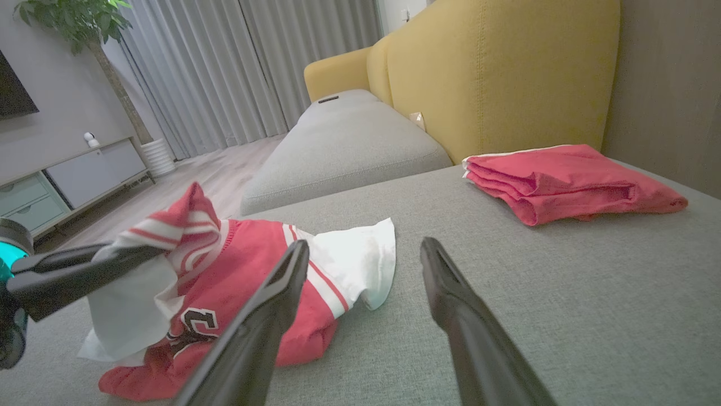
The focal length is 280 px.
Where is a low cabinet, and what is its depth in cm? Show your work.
Position in the image: (84, 175)
Edges: (61, 162), (81, 211)
Size in the image = √((81 - 61)² + (211 - 162)²) = 53 px
Physical size ≈ 36.9 cm
Distance = focal length × physical size / size in the image = 280 × 36.9 / 53 = 194.9 cm
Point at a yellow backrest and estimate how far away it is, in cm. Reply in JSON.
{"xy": [495, 67], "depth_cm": 51.4}
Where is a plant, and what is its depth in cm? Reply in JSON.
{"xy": [73, 23], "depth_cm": 224.5}
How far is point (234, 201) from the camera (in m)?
1.735
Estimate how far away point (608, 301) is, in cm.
18.6
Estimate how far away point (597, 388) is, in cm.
14.8
